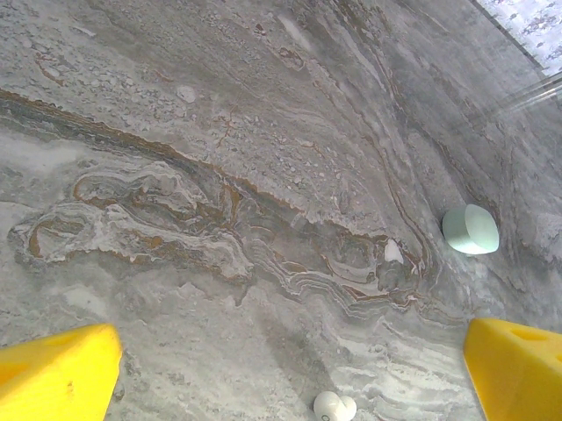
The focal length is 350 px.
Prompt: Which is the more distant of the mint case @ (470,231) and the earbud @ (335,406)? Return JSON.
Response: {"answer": "mint case"}

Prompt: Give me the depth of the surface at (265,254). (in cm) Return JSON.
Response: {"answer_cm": 19.2}

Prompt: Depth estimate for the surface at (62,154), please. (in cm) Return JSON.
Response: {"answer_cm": 14.6}

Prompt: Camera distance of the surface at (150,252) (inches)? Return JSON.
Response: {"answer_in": 6.2}

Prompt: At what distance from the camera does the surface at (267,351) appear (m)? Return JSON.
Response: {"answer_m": 0.178}

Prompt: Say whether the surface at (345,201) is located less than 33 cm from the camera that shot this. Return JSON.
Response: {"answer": true}

